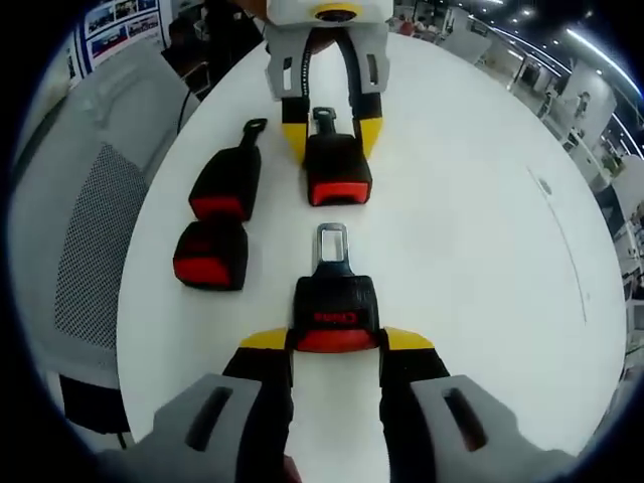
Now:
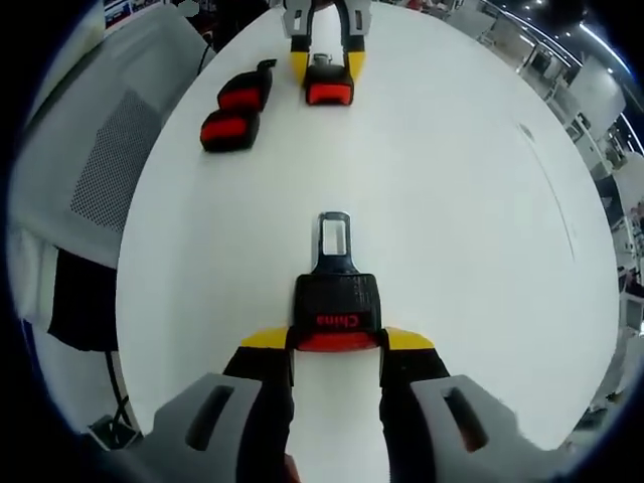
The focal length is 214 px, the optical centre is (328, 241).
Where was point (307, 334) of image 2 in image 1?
moved
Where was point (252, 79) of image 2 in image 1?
[237, 168]
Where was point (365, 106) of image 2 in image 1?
[390, 199]
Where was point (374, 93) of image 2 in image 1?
[398, 172]
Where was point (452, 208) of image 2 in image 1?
[483, 341]
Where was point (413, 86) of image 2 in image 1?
[438, 152]
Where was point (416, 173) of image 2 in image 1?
[451, 307]
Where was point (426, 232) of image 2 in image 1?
hidden
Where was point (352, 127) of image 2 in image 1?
[376, 243]
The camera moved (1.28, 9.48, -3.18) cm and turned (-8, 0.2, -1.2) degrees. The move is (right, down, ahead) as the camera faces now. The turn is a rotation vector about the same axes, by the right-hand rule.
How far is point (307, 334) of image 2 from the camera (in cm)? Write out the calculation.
Match in image 1: it moved, so can't triangulate
Estimated depth: about 11.2 cm
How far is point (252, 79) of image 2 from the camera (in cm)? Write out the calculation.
Match in image 1: (237, 168)
Lens distortion: too large to triangulate
Estimated depth: about 16.9 cm
